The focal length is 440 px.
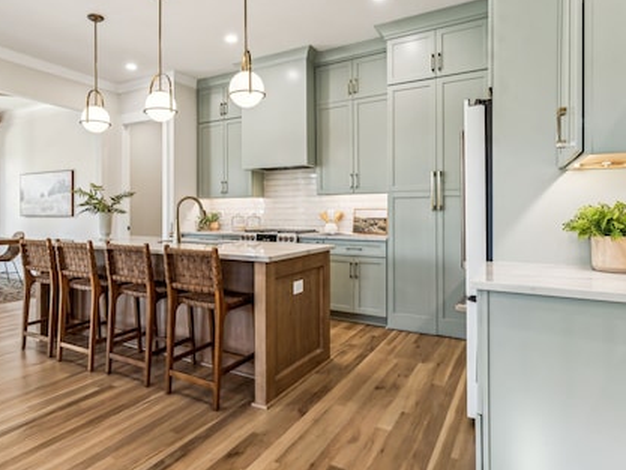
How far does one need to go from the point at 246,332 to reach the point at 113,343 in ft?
3.15

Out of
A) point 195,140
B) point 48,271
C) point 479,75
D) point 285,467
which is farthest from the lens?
point 195,140

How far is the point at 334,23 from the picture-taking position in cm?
422

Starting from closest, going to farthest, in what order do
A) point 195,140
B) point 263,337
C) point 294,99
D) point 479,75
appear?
point 263,337, point 479,75, point 294,99, point 195,140

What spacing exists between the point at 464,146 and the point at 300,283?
1292 mm

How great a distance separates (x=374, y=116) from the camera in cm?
469

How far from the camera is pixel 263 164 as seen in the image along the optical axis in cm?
511

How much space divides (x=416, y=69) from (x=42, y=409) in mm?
4049

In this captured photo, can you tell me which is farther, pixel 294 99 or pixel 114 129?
pixel 114 129

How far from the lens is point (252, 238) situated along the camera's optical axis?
504cm

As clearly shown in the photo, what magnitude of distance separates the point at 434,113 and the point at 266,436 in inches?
126

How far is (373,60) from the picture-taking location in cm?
471

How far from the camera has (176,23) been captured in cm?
399

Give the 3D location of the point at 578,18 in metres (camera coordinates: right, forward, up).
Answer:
(0.93, 1.66, 0.77)

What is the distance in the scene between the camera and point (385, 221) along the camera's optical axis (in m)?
4.88

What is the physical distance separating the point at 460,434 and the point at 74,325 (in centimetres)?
284

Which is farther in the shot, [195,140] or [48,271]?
[195,140]

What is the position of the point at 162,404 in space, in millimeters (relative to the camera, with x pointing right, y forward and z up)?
(-892, 2518, -996)

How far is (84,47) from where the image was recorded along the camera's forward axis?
4430mm

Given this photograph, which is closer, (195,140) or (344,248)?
(344,248)

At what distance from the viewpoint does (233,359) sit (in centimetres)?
305

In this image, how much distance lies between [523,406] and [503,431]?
0.12 m

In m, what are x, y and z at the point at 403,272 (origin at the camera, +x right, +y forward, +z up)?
(0.83, 4.38, -0.35)
